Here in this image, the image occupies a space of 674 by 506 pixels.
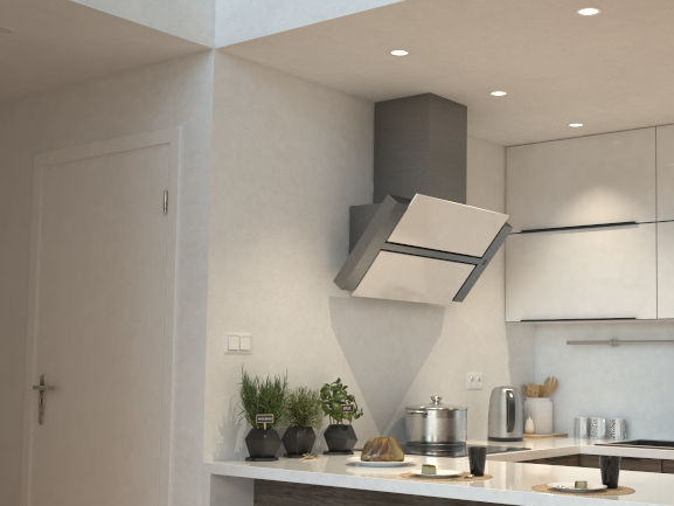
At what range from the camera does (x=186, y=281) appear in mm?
3989

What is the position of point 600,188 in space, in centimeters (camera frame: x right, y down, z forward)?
(133, -33, 516)

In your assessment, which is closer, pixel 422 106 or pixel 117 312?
pixel 117 312

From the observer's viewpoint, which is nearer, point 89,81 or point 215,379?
point 215,379

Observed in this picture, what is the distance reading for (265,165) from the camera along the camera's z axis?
4.18 m

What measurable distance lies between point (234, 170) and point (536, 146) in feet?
6.62

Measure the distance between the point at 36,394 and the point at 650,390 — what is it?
2968 mm

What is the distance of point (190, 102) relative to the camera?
407 centimetres

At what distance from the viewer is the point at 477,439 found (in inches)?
201

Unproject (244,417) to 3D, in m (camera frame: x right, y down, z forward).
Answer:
(-0.35, 0.63, 4.00)

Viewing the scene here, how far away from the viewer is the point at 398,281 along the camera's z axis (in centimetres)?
456

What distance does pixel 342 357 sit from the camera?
4454 millimetres

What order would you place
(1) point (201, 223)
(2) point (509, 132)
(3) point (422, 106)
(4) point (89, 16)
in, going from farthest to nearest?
(2) point (509, 132), (3) point (422, 106), (1) point (201, 223), (4) point (89, 16)

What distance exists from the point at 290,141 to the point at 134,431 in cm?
131

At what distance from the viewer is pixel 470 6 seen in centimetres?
344

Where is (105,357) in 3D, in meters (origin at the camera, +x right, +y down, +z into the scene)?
(-0.93, 0.42, 4.27)

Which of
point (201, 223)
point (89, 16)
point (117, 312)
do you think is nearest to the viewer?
point (89, 16)

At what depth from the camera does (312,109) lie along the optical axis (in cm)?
440

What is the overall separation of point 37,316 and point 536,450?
2251 millimetres

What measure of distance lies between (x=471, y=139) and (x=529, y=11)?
1860 millimetres

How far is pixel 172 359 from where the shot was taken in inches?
157

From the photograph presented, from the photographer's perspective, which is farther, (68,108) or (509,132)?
(509,132)

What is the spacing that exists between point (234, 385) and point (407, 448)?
0.92 m
